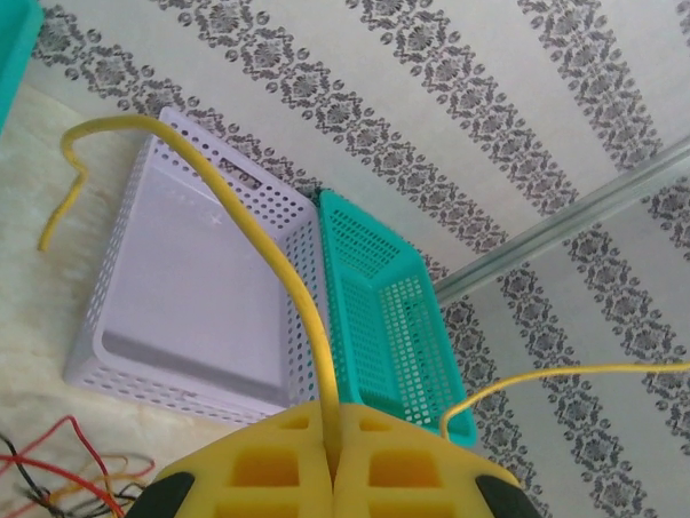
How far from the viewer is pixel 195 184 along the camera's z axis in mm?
599

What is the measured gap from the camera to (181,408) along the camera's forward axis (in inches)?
16.03

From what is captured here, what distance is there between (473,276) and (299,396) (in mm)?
504

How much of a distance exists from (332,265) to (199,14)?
31.9cm

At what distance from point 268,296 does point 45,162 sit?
29.8cm

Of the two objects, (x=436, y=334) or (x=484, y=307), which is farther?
(x=484, y=307)

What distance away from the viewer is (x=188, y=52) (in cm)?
49.5

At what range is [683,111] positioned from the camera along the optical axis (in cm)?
67.7

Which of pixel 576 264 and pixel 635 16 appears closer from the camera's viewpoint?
pixel 635 16

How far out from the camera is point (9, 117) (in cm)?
45.0

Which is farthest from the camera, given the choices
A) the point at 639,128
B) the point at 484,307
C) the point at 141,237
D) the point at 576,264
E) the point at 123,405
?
the point at 484,307

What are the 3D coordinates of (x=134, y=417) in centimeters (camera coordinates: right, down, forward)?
(-18.7, 14.1, 39.0)

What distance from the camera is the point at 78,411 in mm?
358

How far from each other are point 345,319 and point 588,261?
1.593 feet

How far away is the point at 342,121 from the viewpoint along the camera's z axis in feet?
1.968

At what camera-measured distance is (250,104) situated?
21.96 inches

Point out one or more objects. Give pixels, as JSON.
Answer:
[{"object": "yellow wire", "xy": [259, 230]}]

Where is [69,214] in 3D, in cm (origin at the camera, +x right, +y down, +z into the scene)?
(-28.0, -4.5, 44.5)
